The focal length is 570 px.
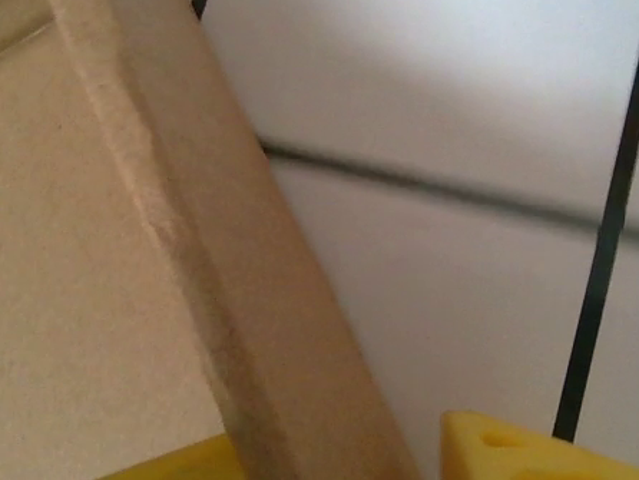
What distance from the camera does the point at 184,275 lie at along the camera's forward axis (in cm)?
6.4

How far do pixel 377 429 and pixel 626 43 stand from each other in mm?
89

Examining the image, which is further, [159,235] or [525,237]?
[525,237]

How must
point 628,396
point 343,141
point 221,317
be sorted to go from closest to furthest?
point 221,317, point 628,396, point 343,141

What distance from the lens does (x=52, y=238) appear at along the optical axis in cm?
13.2

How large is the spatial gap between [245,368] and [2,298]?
9.6 centimetres

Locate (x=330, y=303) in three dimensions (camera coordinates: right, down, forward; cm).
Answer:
(0.2, 1.2, 11.0)

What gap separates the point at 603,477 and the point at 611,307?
0.146 feet

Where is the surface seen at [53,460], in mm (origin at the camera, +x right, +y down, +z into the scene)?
(-57, 47, 125)

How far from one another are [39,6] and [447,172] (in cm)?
10.5

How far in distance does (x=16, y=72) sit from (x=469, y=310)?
12.0 cm

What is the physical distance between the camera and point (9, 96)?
0.141 metres

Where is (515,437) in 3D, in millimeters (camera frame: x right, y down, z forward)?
(28, 28, 78)

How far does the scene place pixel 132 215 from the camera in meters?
0.128

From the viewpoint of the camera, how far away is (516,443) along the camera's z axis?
7.6 centimetres

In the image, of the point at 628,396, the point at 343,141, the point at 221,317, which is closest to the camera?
the point at 221,317

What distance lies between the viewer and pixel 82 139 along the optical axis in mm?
134

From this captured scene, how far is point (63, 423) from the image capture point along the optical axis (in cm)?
12.6

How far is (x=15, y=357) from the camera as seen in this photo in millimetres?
131

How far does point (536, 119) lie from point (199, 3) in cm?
8.2

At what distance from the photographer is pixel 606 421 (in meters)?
0.099

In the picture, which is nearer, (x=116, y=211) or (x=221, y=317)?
(x=221, y=317)

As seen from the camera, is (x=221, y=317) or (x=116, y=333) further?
(x=116, y=333)
